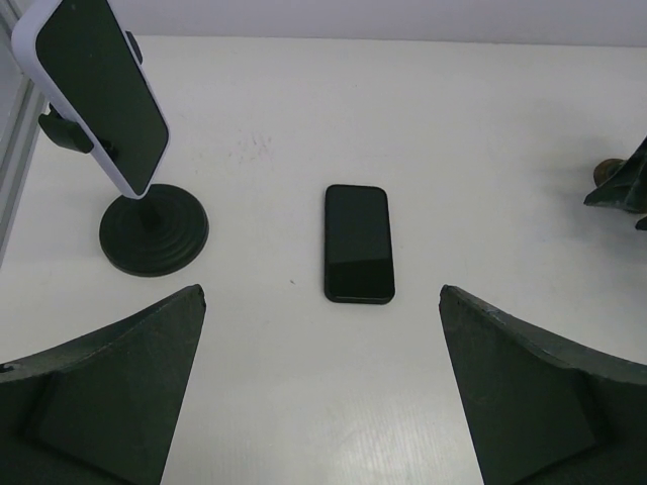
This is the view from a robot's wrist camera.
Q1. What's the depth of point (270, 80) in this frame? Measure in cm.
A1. 58.1 centimeters.

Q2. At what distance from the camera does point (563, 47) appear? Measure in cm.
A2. 70.6 centimeters.

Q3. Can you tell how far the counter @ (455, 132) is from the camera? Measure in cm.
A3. 56.6 centimeters.

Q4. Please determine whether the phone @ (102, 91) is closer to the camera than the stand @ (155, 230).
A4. Yes.

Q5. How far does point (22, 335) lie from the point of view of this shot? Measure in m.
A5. 0.371 meters.

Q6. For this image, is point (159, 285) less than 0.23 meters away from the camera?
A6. No.

